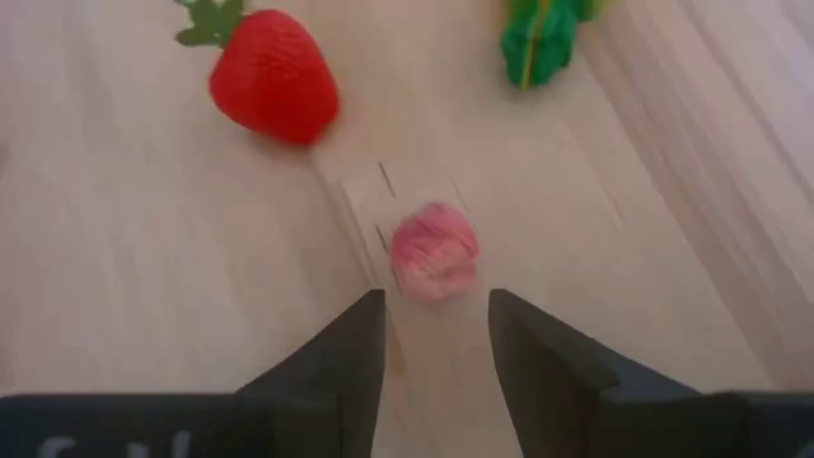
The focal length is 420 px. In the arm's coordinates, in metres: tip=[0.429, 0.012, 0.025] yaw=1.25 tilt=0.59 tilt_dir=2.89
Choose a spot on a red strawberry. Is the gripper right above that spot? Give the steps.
Red strawberry: at (271, 83)
Going straight down, the gripper lands at: (439, 306)
Offset right in the image ~ -0.054 m
Offset up in the image ~ 0.070 m
Image right, in the arm's axes = (cos(yaw), sin(yaw)) = (cos(1.25), sin(1.25)) = (0.315, 0.949)
Image up, in the arm's axes = (-sin(yaw), cos(yaw)) = (-0.949, 0.315)
Move = offset right * image right + offset up * image up = -0.054 * (0.315, 0.949) + 0.070 * (-0.949, 0.315) = (-0.083, -0.029) m
Goal = tip + move = (0.429, 0.012) + (-0.083, -0.029) = (0.346, -0.017) m
Length of the move = sqrt((-0.083)**2 + (-0.029)**2) = 0.088 m
Lined up (within 0.02 m)? 0.088 >= 0.02, so no
